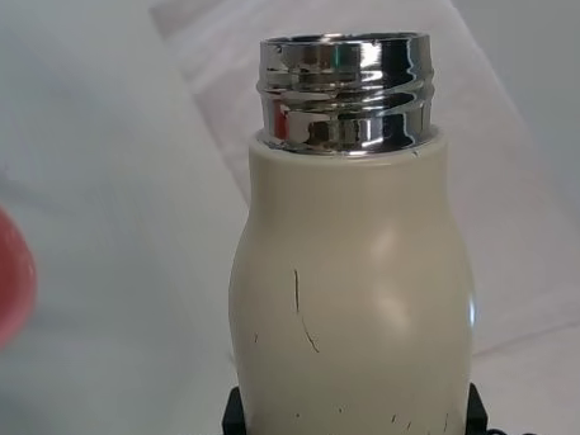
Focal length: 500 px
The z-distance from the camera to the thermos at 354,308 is 11.5 centimetres.
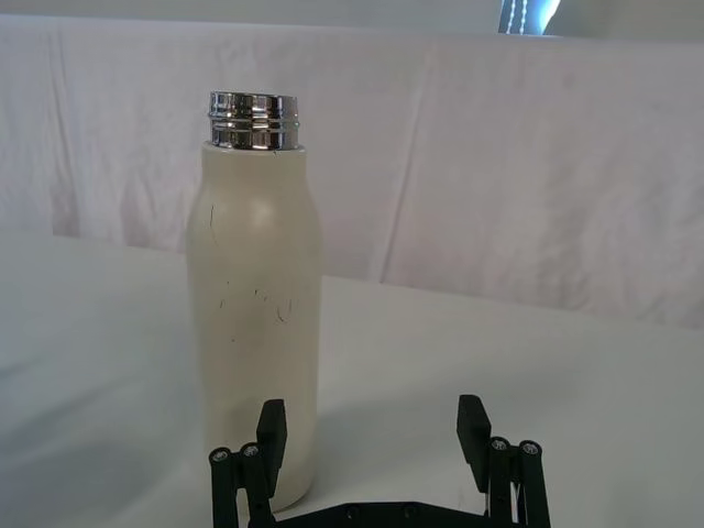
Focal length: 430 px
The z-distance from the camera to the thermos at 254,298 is 19.5 centimetres.
